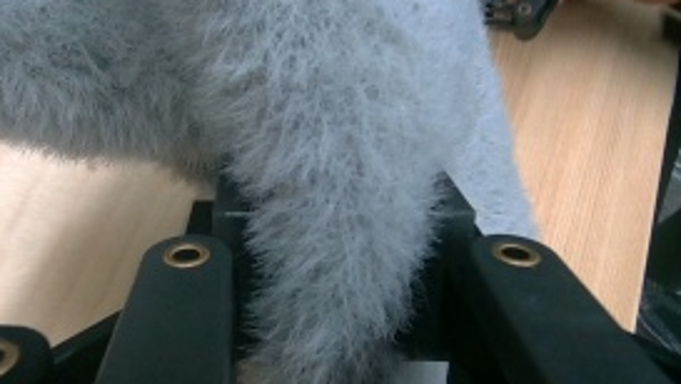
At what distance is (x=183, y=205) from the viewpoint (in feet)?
0.668

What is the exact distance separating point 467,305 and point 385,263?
0.044 feet

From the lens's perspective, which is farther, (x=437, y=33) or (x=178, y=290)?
(x=437, y=33)

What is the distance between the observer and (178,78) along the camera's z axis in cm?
9.3

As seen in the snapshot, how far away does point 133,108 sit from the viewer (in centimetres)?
9.5

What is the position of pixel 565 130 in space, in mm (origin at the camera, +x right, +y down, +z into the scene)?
(116, -32, 296)

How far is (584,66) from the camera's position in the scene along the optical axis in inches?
12.75

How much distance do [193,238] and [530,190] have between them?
0.722ft

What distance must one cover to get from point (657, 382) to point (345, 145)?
48 mm

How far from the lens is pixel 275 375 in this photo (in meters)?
0.083

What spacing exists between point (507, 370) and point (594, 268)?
22.3 cm

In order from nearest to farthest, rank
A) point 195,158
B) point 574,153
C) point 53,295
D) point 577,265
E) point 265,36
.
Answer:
point 265,36, point 195,158, point 53,295, point 577,265, point 574,153

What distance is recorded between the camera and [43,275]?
17.4cm

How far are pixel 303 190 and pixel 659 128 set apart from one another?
0.304 metres

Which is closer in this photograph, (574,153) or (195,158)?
(195,158)

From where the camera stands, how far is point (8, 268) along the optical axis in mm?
171

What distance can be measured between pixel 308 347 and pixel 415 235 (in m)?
0.024

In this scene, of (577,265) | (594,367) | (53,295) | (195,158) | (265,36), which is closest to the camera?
(594,367)

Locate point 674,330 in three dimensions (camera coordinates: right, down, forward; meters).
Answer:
(0.216, 0.090, 0.377)

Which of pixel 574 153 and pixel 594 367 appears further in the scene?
pixel 574 153

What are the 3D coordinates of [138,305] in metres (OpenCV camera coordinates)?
(-0.025, 0.014, 0.064)

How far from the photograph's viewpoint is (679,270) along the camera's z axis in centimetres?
48.3

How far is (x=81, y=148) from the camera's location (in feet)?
0.311
